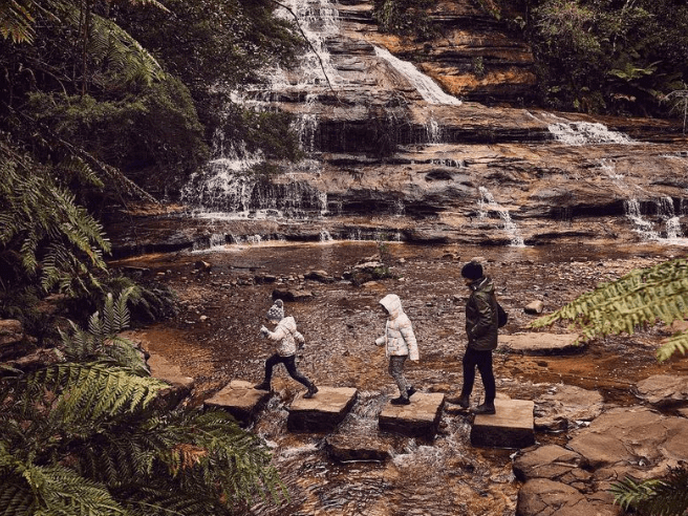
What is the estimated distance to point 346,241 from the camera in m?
15.8

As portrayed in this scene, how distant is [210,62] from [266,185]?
19.5ft

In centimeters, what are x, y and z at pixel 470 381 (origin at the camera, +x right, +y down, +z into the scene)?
(149, 144, 579)

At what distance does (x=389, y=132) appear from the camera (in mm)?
18566

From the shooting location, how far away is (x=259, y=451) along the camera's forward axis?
218 cm

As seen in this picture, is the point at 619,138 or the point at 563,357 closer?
the point at 563,357

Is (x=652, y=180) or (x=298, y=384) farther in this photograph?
(x=652, y=180)

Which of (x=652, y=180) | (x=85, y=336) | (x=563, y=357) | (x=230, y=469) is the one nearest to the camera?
(x=230, y=469)

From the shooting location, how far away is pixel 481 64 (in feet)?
76.9

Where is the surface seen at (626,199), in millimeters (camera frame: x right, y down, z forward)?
(9324, -1925, 15947)

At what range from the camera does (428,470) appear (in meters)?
4.75

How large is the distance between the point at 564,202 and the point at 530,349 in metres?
10.3

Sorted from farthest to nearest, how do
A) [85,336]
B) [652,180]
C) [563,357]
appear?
[652,180], [563,357], [85,336]

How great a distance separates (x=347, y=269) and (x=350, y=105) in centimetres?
862

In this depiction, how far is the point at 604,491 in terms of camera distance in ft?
13.0

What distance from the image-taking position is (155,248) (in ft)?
47.6

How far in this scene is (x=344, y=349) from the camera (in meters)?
8.08

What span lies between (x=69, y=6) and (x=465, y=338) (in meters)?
7.11

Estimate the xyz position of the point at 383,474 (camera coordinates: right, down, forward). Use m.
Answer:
(0.38, 2.04, 4.72)

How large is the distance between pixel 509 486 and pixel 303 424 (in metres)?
2.26

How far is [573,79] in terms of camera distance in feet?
79.8

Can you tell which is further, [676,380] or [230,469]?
[676,380]

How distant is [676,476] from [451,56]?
2481 cm
